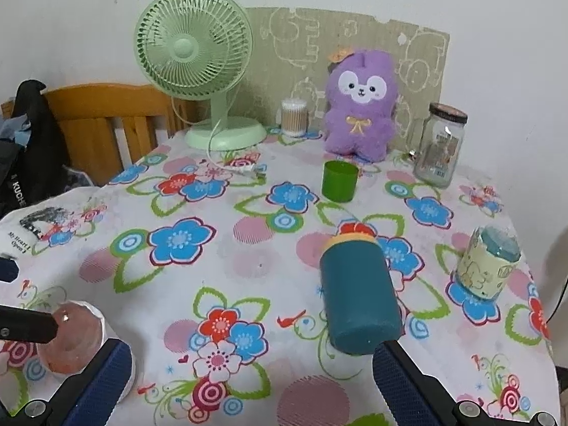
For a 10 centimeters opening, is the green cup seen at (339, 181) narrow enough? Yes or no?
yes
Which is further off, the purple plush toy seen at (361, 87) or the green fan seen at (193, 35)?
the purple plush toy
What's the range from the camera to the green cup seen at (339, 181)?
41.8 centimeters
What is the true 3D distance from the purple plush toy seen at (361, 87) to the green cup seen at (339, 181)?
22.7 centimeters
